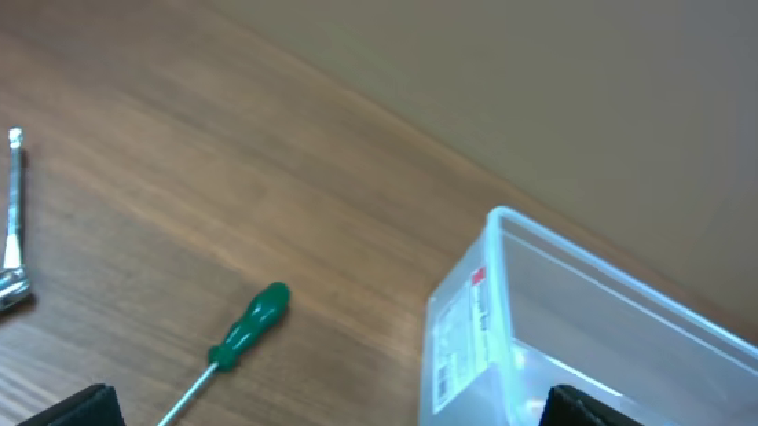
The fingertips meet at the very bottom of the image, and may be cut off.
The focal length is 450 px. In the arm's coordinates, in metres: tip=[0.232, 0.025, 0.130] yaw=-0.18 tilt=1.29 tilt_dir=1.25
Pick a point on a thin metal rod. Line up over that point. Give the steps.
Thin metal rod: pixel (194, 389)
Going straight down, the gripper lands: below the image
Offset right in the image ≈ -0.012 m
Offset up in the image ≈ 0.071 m
Image right, in the arm's axes = (cos(yaw), sin(yaw)) = (cos(-0.18), sin(-0.18)) = (0.984, -0.179)
Image up, in the arm's axes = (-sin(yaw), cos(yaw)) = (0.179, 0.984)
Move = offset right × image right + offset up × image up = -0.012 × (0.984, -0.179) + 0.071 × (0.179, 0.984) = (0.001, 0.072) m
New position = tip + move = (0.232, 0.025) + (0.001, 0.072) = (0.233, 0.097) m
Length of the move = √(0.001² + 0.072²) = 0.072 m
Lined up before moving (within 0.02 m)? 0.072 ≥ 0.02, so no
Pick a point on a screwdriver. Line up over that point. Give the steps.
Screwdriver: pixel (266, 309)
Going straight down, the gripper lands: below the image
Offset right in the image ≈ 0.018 m
Offset up in the image ≈ 0.128 m
Image right, in the arm's axes = (cos(yaw), sin(yaw)) = (cos(-0.18), sin(-0.18)) = (0.984, -0.179)
Image up, in the arm's axes = (-sin(yaw), cos(yaw)) = (0.179, 0.984)
Move = offset right × image right + offset up × image up = 0.018 × (0.984, -0.179) + 0.128 × (0.179, 0.984) = (0.041, 0.123) m
New position = tip + move = (0.232, 0.025) + (0.041, 0.123) = (0.273, 0.148) m
Length of the move = √(0.041² + 0.123²) = 0.130 m
Lined up before moving (within 0.02 m)? 0.130 ≥ 0.02, so no
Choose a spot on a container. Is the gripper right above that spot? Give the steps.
Container: pixel (544, 320)
Going straight down, the gripper lands: below the image
Offset right in the image ≈ 0.250 m
Offset up in the image ≈ 0.180 m
Image right, in the arm's axes = (cos(yaw), sin(yaw)) = (cos(-0.18), sin(-0.18)) = (0.984, -0.179)
Image up, in the arm's axes = (-sin(yaw), cos(yaw)) = (0.179, 0.984)
Move = offset right × image right + offset up × image up = 0.250 × (0.984, -0.179) + 0.180 × (0.179, 0.984) = (0.278, 0.132) m
New position = tip + move = (0.232, 0.025) + (0.278, 0.132) = (0.510, 0.157) m
Length of the move = √(0.278² + 0.132²) = 0.308 m
Lined up (within 0.02 m)? 0.308 ≥ 0.02, so no
